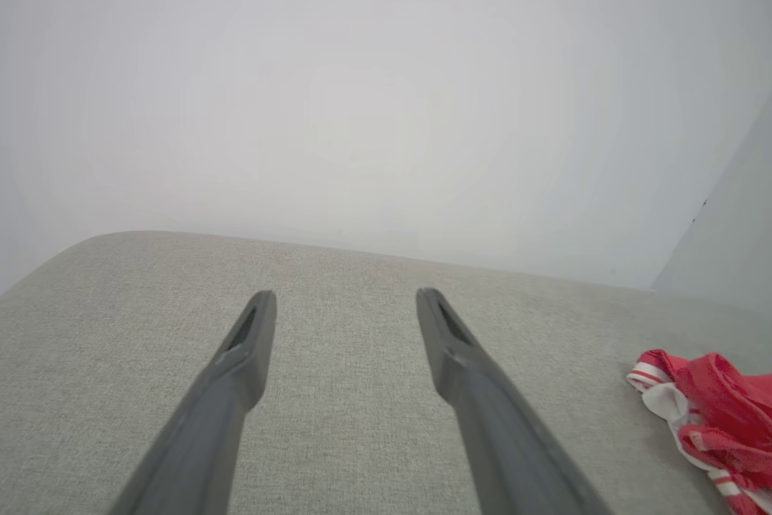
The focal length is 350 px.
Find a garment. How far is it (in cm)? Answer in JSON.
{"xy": [737, 415], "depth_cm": 23.1}
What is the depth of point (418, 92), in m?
0.542
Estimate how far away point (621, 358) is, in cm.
34.5
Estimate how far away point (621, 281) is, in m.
0.737
